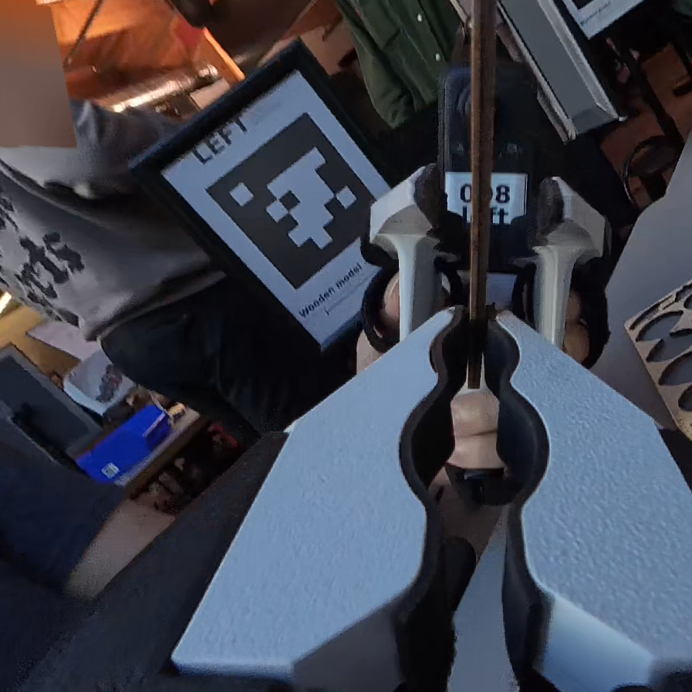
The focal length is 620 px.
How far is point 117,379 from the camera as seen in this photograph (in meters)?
2.457

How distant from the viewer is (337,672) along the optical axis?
0.219 ft

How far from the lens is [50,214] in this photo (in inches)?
32.70

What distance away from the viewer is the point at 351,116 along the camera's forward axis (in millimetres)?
784

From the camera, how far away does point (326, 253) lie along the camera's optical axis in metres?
0.801

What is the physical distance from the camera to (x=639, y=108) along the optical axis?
4.489 metres

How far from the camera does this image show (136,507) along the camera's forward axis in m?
0.467

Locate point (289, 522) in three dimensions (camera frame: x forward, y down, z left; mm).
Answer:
(83, 23, 6)

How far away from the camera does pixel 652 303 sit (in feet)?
1.262

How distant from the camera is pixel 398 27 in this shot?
73.35 inches
